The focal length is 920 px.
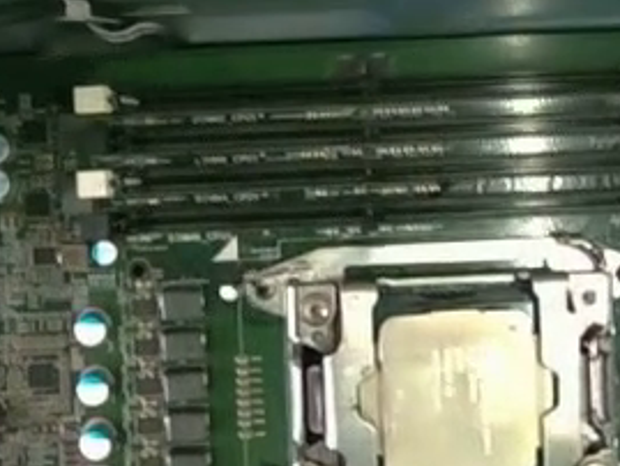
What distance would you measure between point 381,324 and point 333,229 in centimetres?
2.7

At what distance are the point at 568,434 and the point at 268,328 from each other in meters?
0.080

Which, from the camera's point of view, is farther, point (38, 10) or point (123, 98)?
point (123, 98)

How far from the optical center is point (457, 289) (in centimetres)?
24.2

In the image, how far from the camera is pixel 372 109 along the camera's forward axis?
0.785 feet

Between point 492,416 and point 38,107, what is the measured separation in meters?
0.140

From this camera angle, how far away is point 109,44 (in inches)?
8.59

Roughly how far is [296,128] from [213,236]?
0.116 feet

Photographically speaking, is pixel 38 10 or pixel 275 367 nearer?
pixel 38 10

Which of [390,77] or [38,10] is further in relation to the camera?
[390,77]

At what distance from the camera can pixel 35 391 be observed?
23.3cm

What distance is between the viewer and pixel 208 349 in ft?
0.784

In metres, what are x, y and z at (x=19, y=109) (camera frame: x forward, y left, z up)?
(0.228, 0.075, 0.032)

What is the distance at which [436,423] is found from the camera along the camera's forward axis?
0.790ft

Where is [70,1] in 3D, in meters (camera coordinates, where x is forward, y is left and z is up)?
(0.181, 0.049, 0.048)

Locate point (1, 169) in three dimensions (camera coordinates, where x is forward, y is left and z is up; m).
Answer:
(0.221, 0.077, 0.016)

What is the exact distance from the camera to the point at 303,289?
0.776 ft

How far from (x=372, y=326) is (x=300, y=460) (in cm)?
3.9

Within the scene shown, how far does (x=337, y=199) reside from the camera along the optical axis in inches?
9.44

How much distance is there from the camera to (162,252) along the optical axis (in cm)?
23.6

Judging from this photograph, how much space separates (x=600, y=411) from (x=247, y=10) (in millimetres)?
137
